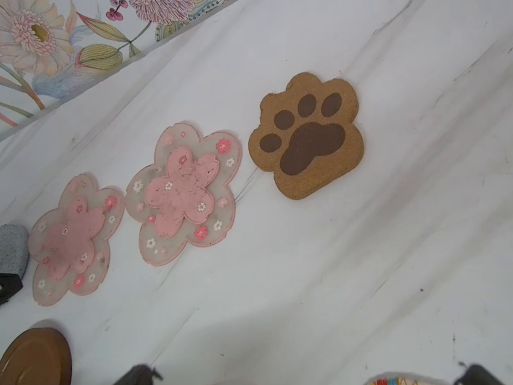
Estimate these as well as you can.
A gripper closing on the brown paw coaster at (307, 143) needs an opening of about 114 millimeters.
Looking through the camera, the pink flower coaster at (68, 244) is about 383 millimeters away.
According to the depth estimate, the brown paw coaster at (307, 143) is 300 millimeters from the camera.
